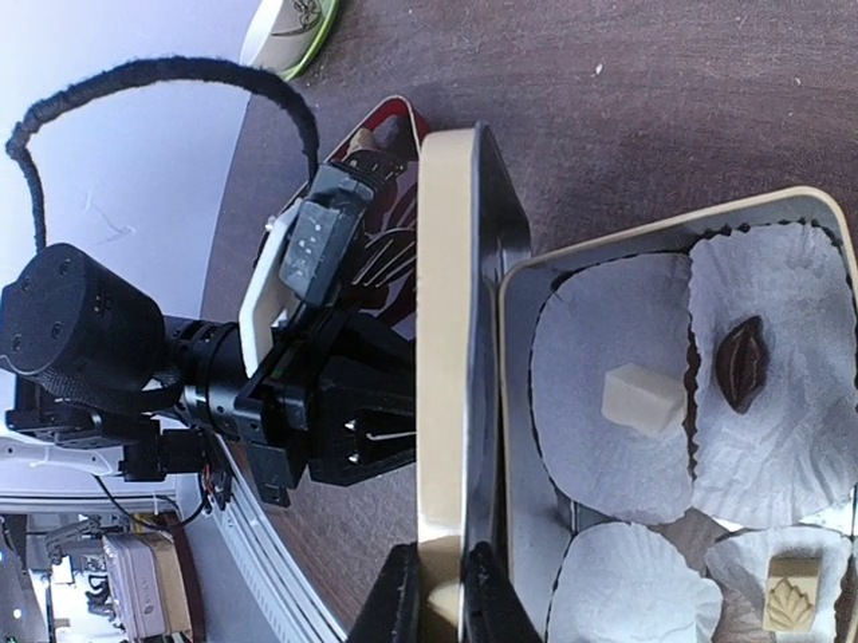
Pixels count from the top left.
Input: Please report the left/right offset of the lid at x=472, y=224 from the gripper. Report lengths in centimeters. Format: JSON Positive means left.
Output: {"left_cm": -0.5}
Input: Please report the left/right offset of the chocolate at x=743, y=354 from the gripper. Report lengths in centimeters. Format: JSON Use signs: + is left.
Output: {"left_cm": -9.5}
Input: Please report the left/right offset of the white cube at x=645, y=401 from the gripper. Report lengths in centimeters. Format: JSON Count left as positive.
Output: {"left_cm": -7.0}
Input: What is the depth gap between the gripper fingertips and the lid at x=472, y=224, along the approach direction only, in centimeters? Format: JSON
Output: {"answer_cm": 1.9}
